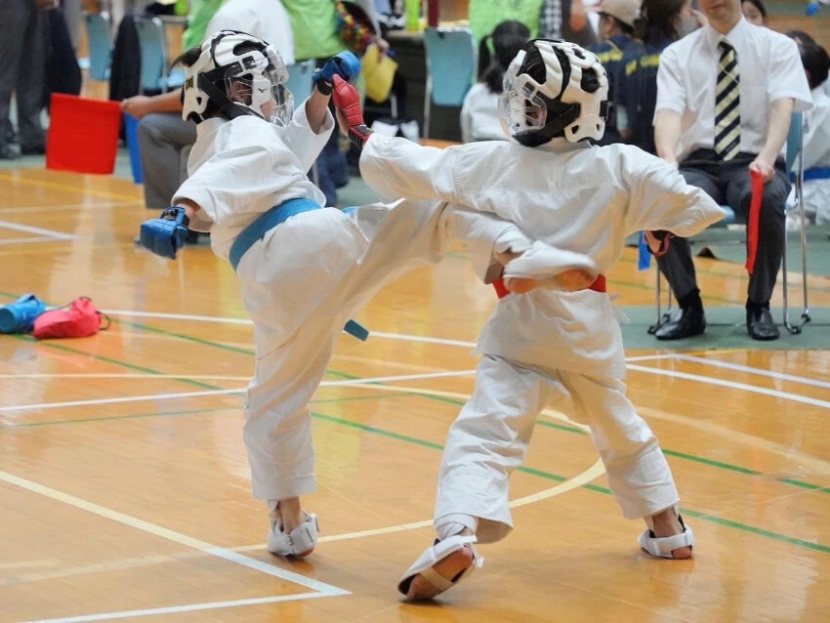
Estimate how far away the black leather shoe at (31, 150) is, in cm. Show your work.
Edge pixels: (20, 150), (45, 149)
Physical size across the line of sight ≈ 21.9 cm
Apparent size = sqrt((45 - 20)^2 + (150 - 149)^2) = 25 px
Focal length ≈ 2360 px
Depth = focal length * physical size / apparent size = 2360 * 21.9 / 25 = 2067.4 cm
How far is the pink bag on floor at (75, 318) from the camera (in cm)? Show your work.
Edge pixels: (35, 337), (99, 310)
Physical size across the line of sight ≈ 30.1 cm
Apparent size = sqrt((99 - 35)^2 + (337 - 310)^2) = 69 px
Depth = focal length * physical size / apparent size = 2360 * 30.1 / 69 = 1029.5 cm
